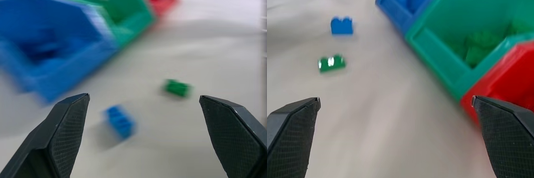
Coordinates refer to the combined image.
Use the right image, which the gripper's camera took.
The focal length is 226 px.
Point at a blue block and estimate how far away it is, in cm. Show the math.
Position in the image: (342, 25)
Edges: (330, 25), (352, 25)
Span in the image = 352 - 330 = 22 px
Physical span: about 3.3 cm
Distance from the camera = focal length * physical span / span in the image = 226 * 3.3 / 22 = 33.9 cm
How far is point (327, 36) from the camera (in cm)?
35.1
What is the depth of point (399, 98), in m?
0.243
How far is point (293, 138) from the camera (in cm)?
7.3
